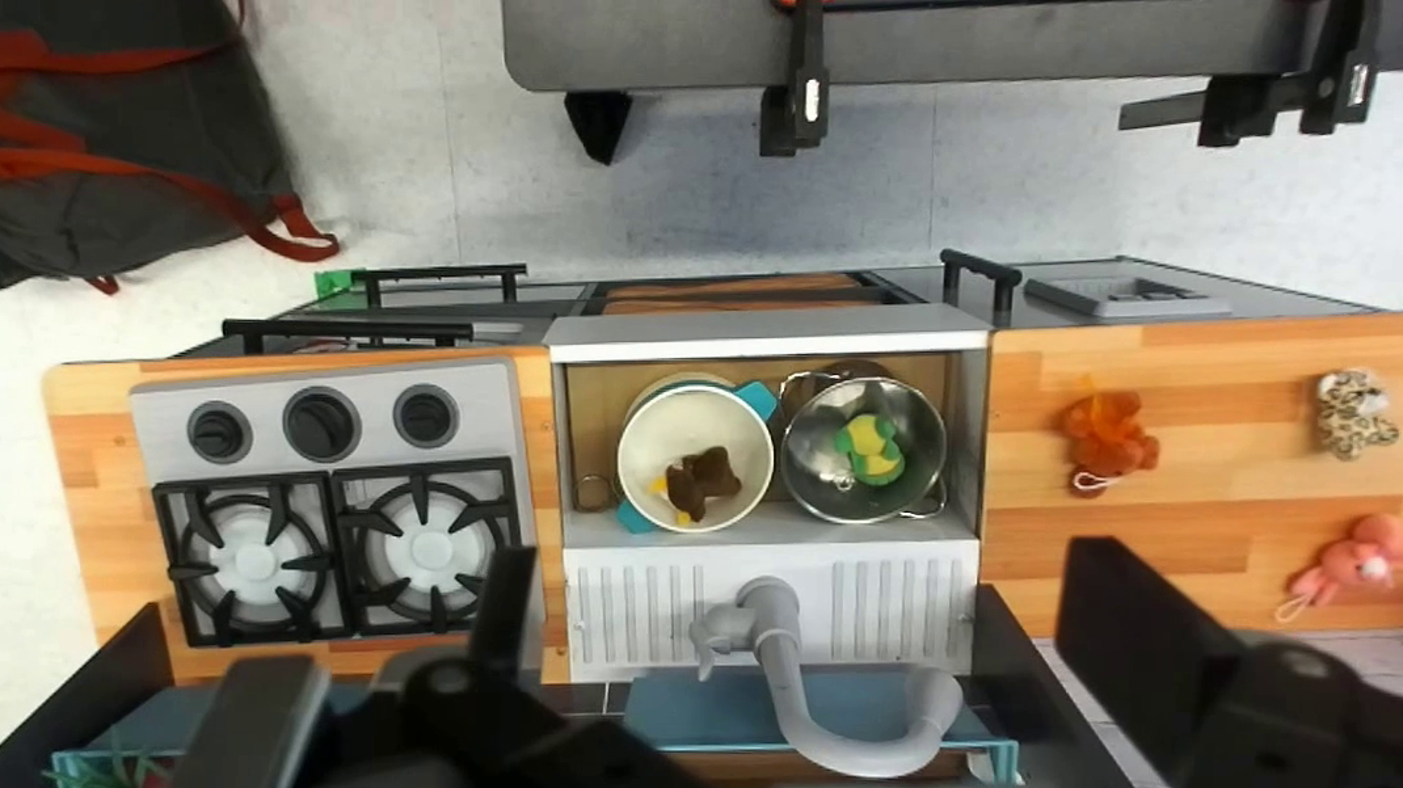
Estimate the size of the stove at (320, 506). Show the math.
Real size: about 29.0 cm
Edge pixels: (159, 520), (528, 490)
Size in pixels = sqrt((528 - 159)^2 + (520 - 490)^2) = 370 px
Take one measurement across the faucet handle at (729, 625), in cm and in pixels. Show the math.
Real size: about 5.6 cm
Edge pixels: (696, 653), (750, 609)
Size in pixels = sqrt((750 - 696)^2 + (653 - 609)^2) = 70 px
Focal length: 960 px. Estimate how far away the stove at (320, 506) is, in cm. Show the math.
Depth = focal length * real size / size in pixels = 960 * 29.0 / 370 = 75.2 cm
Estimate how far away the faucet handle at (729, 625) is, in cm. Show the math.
Depth = focal length * real size / size in pixels = 960 * 5.6 / 70 = 76.8 cm
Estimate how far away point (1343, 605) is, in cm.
75.4
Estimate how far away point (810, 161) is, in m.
1.275
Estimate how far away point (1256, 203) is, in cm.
124.7
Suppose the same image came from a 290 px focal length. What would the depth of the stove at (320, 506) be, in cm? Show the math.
Depth = focal length * real size / size in pixels = 290 * 29.0 / 370 = 22.7 cm
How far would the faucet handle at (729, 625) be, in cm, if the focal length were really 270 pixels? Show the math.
Depth = focal length * real size / size in pixels = 270 * 5.6 / 70 = 21.6 cm
